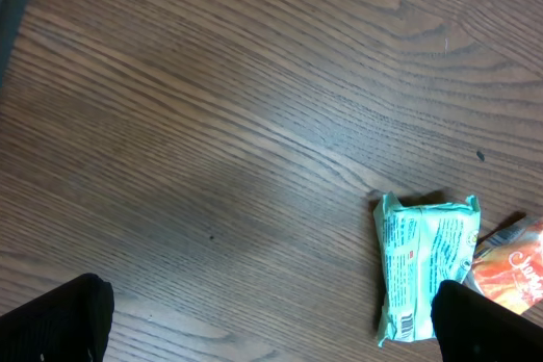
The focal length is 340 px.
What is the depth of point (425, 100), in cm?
25.8
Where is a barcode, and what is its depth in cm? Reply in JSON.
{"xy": [408, 319], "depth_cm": 25.1}
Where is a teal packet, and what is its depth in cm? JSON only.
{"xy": [427, 233], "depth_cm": 23.9}
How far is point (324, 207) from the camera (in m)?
0.260
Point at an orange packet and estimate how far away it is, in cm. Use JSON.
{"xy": [525, 263], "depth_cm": 24.9}
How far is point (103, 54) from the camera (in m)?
0.233
